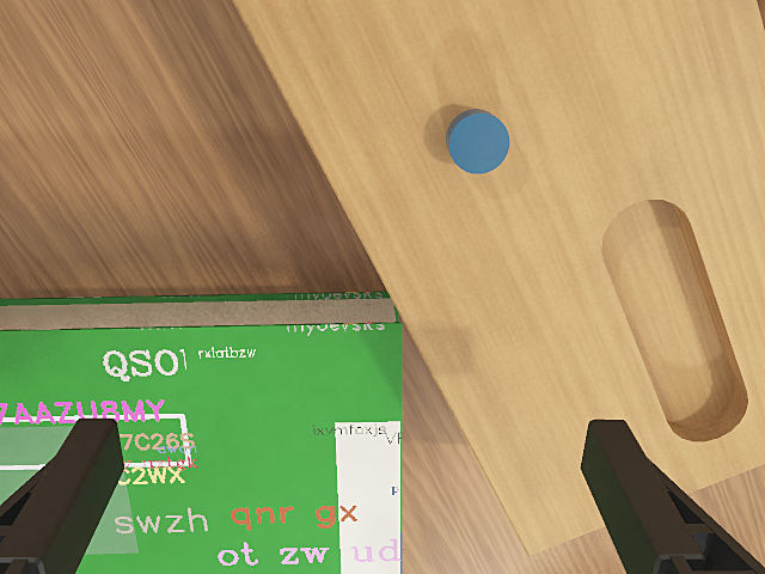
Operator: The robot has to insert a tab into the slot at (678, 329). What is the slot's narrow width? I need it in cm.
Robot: 2 centimeters
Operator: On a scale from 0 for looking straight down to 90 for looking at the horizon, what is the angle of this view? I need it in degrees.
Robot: 22°
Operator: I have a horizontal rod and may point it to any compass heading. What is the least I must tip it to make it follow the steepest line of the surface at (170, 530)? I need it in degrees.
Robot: 0°
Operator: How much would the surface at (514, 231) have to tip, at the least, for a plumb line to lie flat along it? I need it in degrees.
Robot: 90°
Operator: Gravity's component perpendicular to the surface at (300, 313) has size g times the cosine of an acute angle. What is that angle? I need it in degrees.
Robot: 90°
